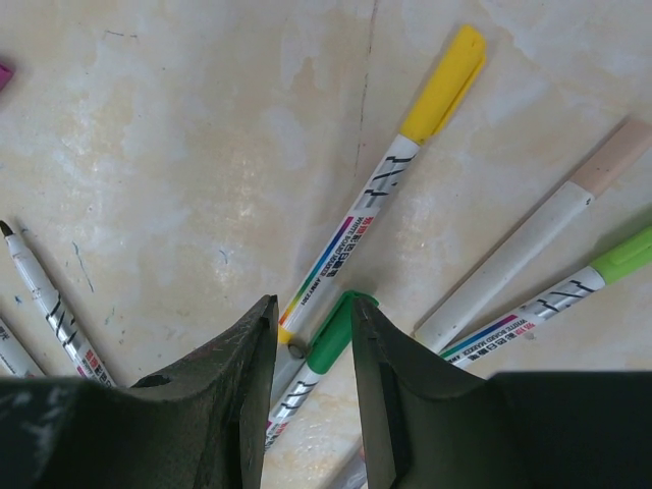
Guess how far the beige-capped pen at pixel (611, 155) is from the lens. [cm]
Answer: 14.9 cm
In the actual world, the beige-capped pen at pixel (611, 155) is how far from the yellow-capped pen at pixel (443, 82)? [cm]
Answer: 7.1 cm
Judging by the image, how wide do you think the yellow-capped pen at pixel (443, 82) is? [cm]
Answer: 1.3 cm
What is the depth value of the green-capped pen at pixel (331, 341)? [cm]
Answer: 17.3 cm
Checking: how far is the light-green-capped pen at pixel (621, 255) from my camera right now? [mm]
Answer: 156 mm
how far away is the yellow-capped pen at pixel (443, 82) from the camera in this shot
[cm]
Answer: 14.2 cm
